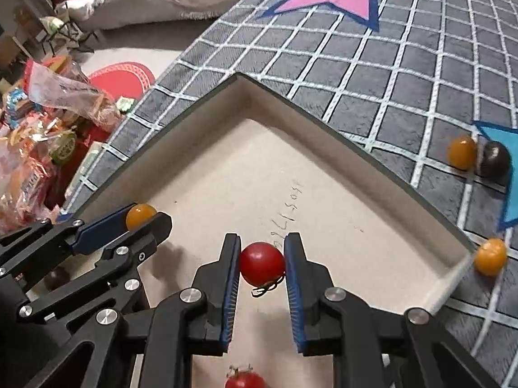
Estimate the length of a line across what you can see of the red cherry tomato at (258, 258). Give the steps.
Real size ≈ 1.8 cm
Edges: (252, 243), (269, 282)
Size in the image = √((269 − 252)² + (282 − 243)²) = 43 px
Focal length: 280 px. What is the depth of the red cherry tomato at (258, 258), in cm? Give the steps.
Distance from the camera = focal length × real size ÷ size in the image = 280 × 1.8 ÷ 43 = 11.7 cm
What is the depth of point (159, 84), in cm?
28.2
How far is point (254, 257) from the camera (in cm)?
11.0
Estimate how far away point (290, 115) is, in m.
0.188
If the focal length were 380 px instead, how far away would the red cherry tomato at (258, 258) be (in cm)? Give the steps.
Distance from the camera = focal length × real size ÷ size in the image = 380 × 1.8 ÷ 43 = 15.9 cm
